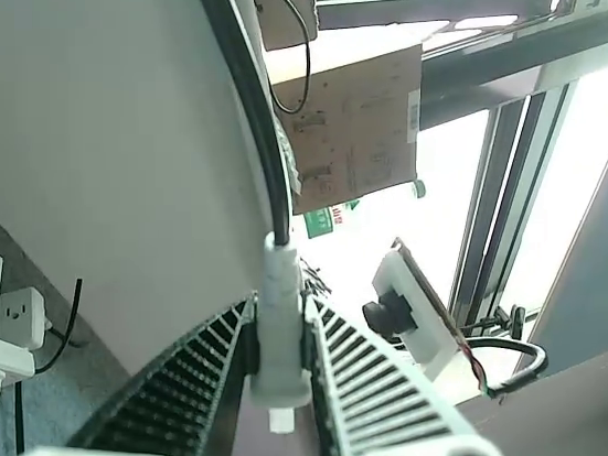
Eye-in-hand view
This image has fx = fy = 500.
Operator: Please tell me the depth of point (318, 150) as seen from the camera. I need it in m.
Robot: 0.57 m
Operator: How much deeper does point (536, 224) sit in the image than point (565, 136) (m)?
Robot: 0.19 m
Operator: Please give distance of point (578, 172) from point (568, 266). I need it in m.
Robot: 0.26 m
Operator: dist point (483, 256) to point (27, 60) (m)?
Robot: 1.20 m
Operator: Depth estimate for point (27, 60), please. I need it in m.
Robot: 0.37 m
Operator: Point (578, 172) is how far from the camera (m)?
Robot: 1.22 m
